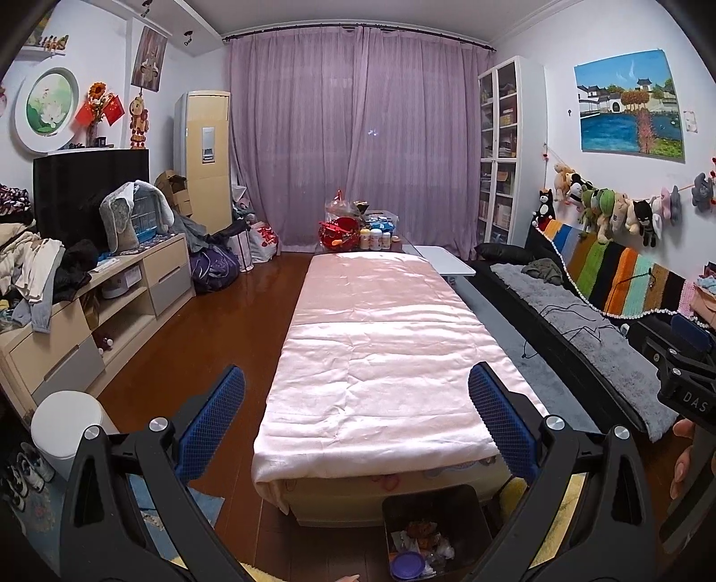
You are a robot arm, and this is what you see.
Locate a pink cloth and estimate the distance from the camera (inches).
376,358, 23 inches

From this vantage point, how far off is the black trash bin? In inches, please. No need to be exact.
The camera is 15 inches from the black trash bin.

